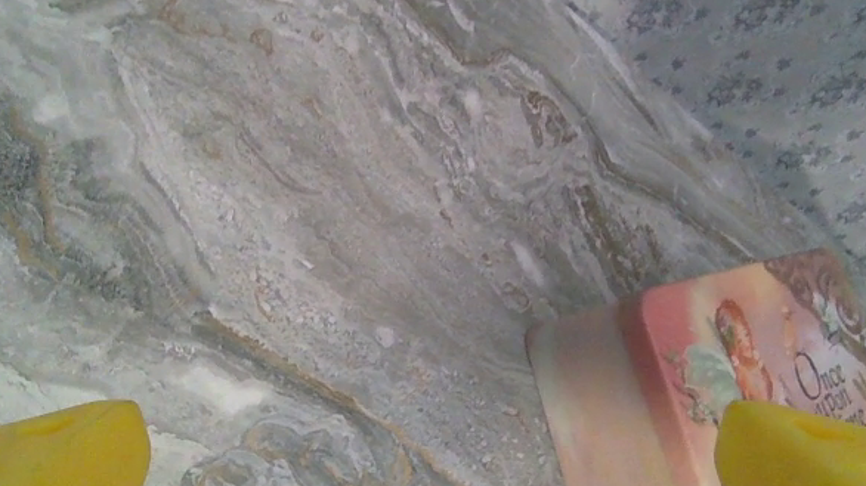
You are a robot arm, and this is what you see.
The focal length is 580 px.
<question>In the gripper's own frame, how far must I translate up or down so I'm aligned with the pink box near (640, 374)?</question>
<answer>It's 112mm down in the gripper's frame.</answer>
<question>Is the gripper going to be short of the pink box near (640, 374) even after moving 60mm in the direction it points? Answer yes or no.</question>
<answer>yes</answer>
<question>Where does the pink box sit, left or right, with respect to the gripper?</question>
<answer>My answer: right.</answer>
